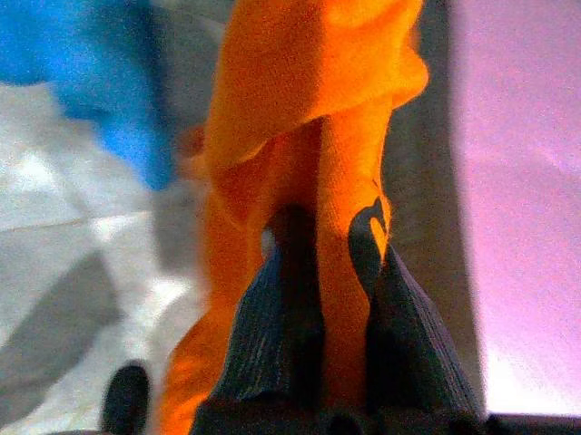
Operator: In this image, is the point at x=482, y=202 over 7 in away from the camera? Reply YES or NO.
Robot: YES
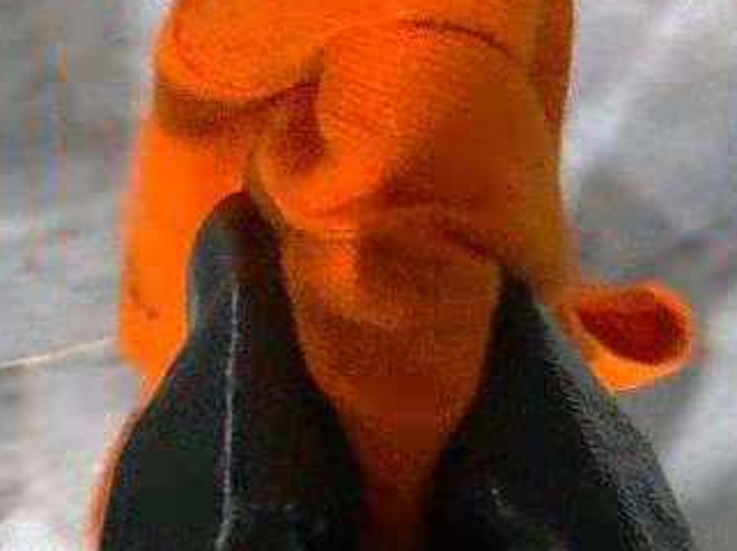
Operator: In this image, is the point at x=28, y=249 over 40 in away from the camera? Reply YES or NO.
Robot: NO
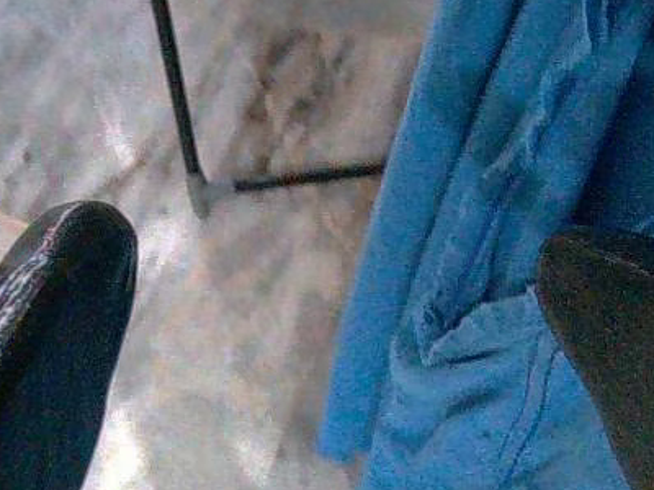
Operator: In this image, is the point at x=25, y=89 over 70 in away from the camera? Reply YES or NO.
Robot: NO
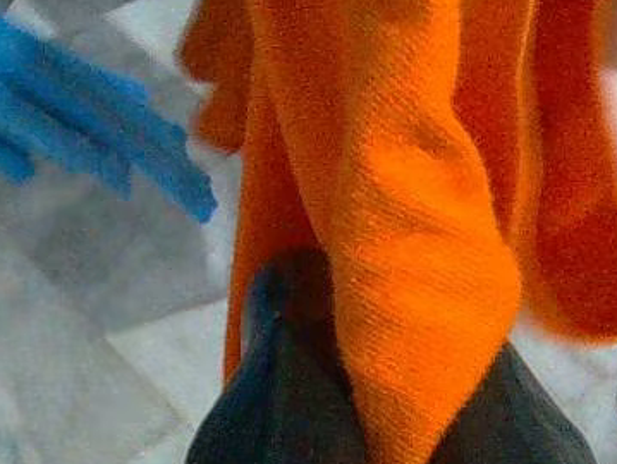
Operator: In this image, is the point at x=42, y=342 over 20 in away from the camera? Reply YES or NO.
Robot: YES
